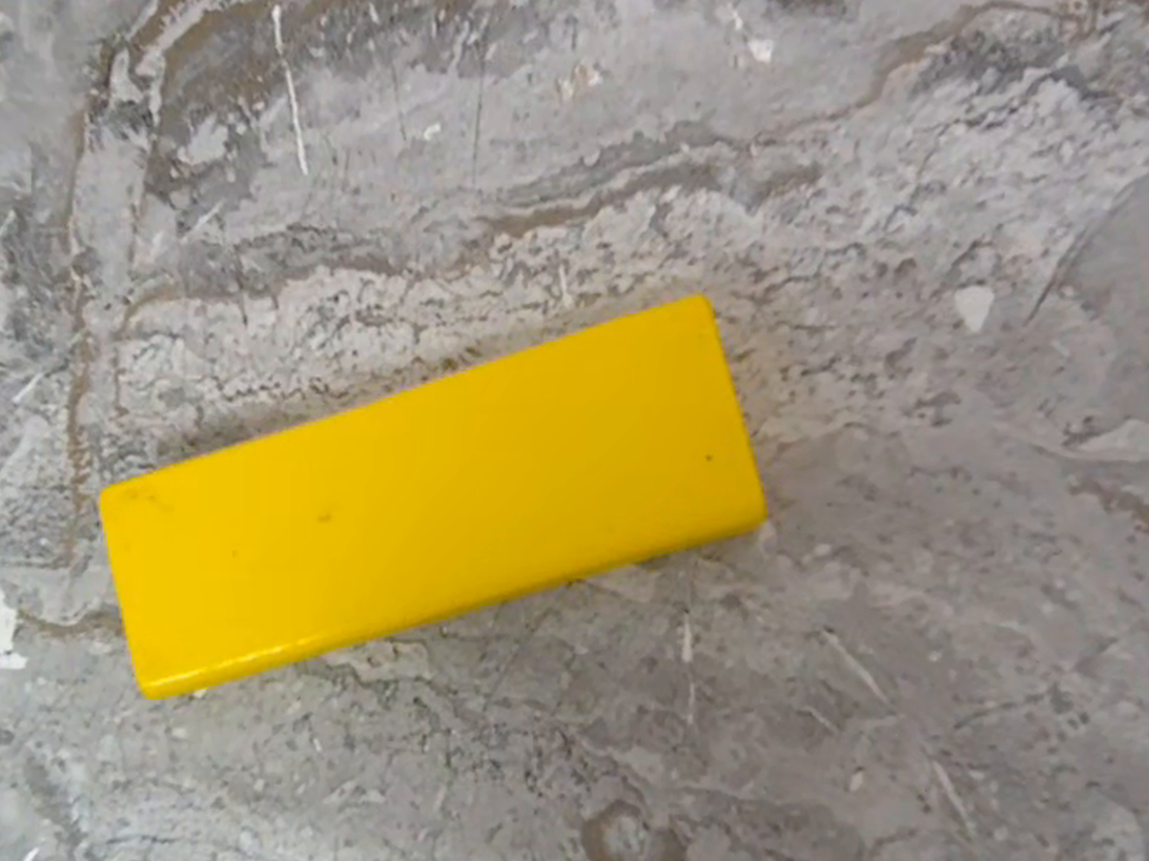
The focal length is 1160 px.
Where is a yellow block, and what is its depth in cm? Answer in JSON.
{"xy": [549, 466], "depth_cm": 15.9}
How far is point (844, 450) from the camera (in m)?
0.166
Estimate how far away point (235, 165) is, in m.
0.187
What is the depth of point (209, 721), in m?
0.182
